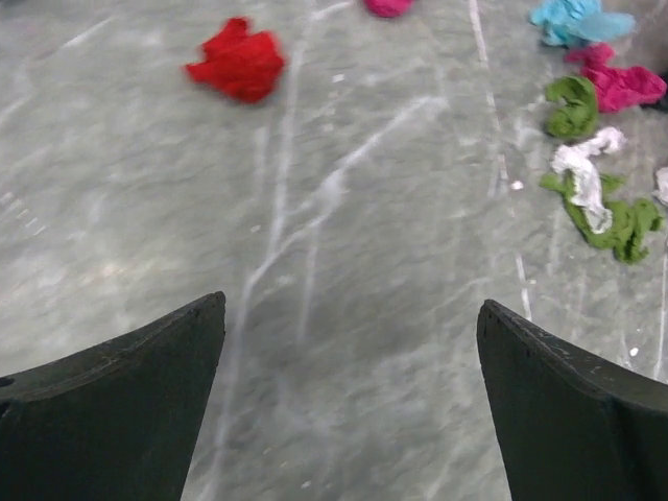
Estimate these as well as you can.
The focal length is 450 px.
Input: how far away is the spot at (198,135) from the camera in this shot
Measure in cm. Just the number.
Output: 22.1
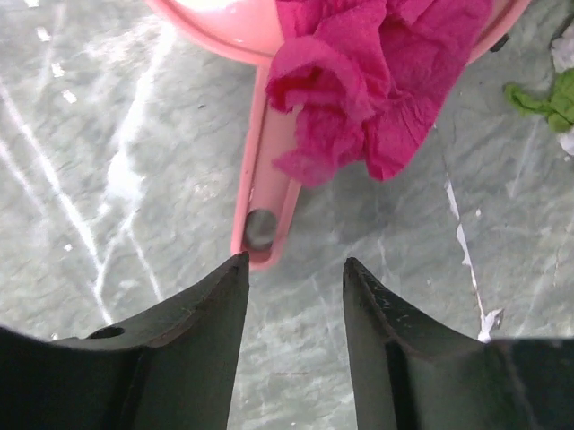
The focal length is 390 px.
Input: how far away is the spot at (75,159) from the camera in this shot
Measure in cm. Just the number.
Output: 14.7
